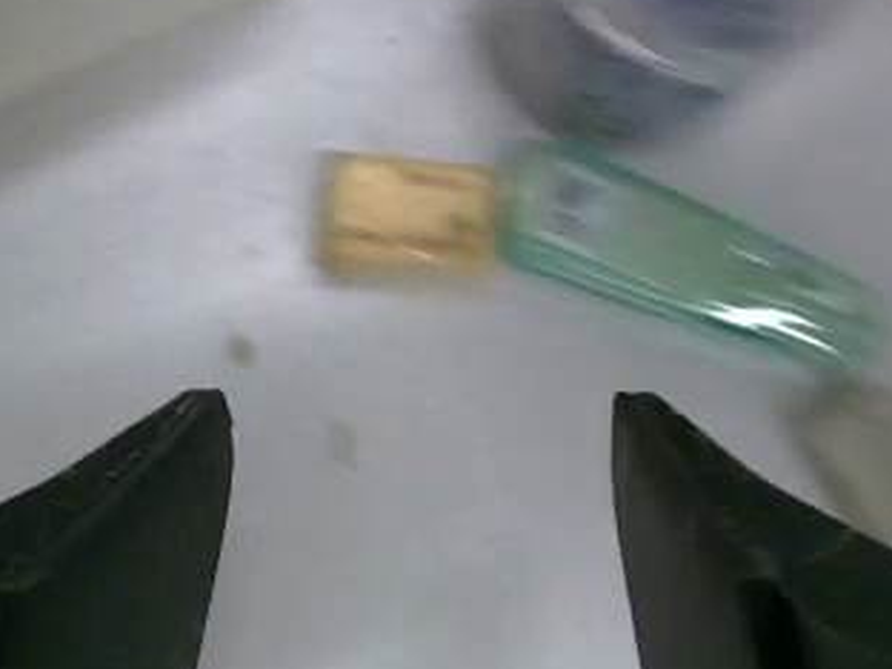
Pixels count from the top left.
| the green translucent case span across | 2.4 cm |
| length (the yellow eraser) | 3.3 cm |
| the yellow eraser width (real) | 2.2 cm |
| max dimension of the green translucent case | 8.6 cm |
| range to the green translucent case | 22.5 cm |
